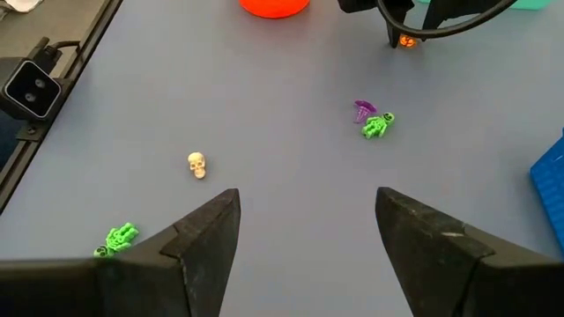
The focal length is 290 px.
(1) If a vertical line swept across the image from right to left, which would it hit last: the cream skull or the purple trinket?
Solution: the cream skull
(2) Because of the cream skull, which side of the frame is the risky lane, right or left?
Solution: left
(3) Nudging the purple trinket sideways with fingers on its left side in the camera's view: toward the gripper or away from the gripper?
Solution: away from the gripper
